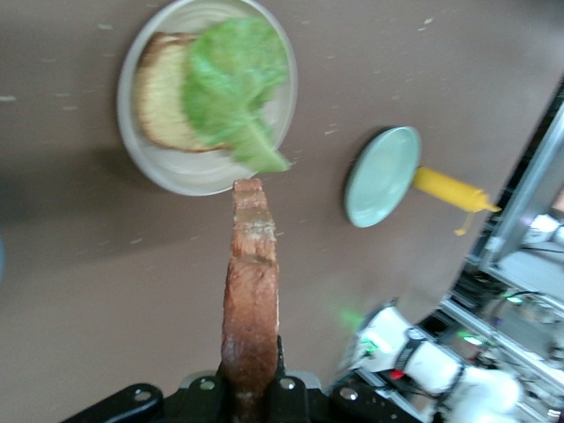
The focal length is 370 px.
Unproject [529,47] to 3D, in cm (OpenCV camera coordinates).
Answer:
(61.2, -40.4, 90.7)

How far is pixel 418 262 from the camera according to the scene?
1.111 m

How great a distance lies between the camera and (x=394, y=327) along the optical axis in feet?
3.366

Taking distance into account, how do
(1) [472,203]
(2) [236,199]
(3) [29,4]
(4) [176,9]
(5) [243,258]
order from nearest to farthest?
1. (5) [243,258]
2. (2) [236,199]
3. (3) [29,4]
4. (4) [176,9]
5. (1) [472,203]

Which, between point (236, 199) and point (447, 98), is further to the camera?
point (447, 98)

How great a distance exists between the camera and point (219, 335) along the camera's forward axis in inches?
23.23

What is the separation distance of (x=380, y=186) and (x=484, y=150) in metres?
0.525

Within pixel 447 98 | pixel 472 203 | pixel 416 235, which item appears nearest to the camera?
pixel 472 203

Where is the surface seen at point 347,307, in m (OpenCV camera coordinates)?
(0.163, 0.239, 0.901)

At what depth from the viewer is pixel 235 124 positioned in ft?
1.184

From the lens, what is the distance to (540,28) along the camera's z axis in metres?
0.899

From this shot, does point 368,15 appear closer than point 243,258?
No

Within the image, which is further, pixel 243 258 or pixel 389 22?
pixel 389 22

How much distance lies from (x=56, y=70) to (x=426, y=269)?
1.170 meters

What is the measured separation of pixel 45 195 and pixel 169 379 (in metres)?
0.363

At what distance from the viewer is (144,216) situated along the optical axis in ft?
1.293

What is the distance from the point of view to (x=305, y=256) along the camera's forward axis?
654mm

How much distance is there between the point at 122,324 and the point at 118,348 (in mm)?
37

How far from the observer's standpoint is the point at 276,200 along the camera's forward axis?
1.737 ft

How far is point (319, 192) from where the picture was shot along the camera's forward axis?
593 mm

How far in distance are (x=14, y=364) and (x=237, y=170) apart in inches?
12.24

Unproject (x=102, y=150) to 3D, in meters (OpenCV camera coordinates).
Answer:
(-0.165, -0.056, 0.333)

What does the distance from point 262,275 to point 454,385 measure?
1034 mm
